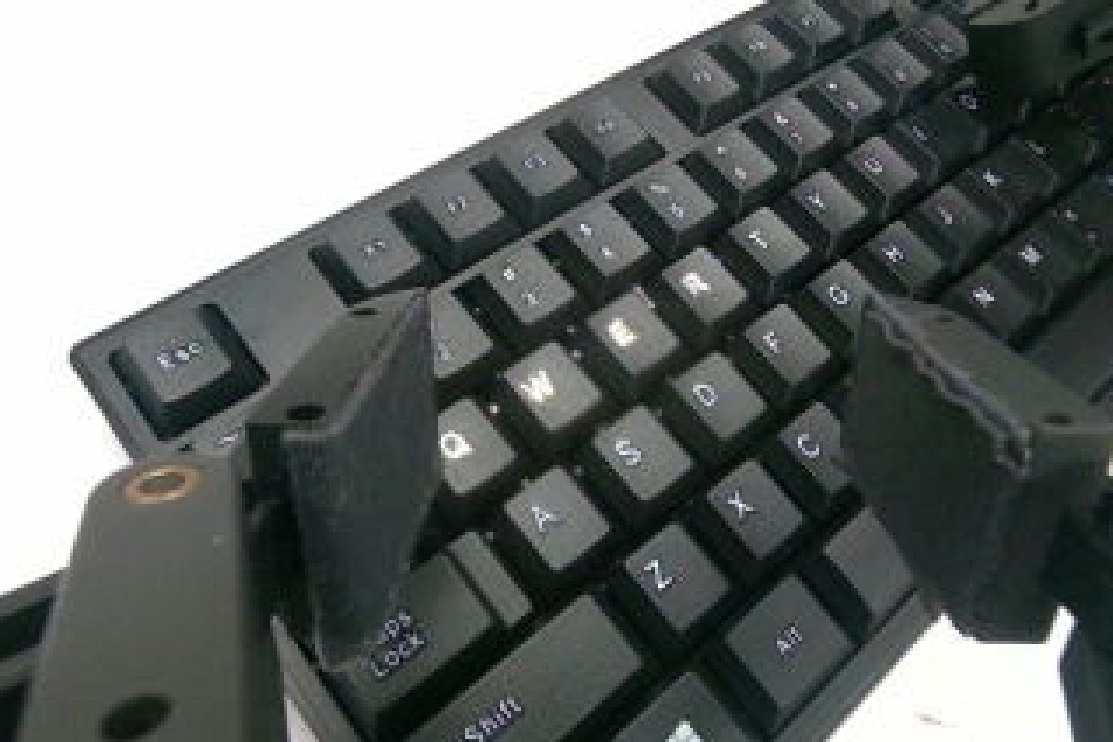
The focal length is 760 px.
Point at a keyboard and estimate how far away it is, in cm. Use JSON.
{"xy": [659, 603], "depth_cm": 12.1}
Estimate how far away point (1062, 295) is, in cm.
16.5
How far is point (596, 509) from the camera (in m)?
0.126
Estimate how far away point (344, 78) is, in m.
0.181
